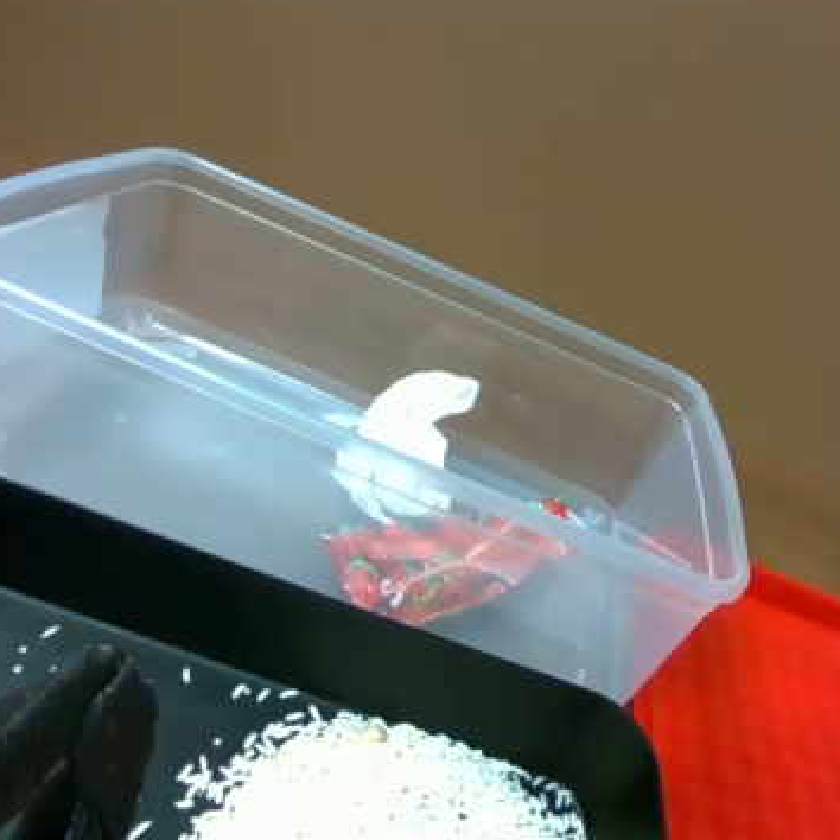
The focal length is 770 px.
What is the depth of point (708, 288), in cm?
58.7
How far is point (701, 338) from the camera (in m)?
0.606
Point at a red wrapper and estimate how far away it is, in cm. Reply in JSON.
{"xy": [437, 563], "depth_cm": 27.4}
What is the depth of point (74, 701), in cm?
8.1
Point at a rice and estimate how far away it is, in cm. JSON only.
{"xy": [380, 781], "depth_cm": 26.4}
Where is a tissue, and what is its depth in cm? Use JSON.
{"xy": [414, 425], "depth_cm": 37.5}
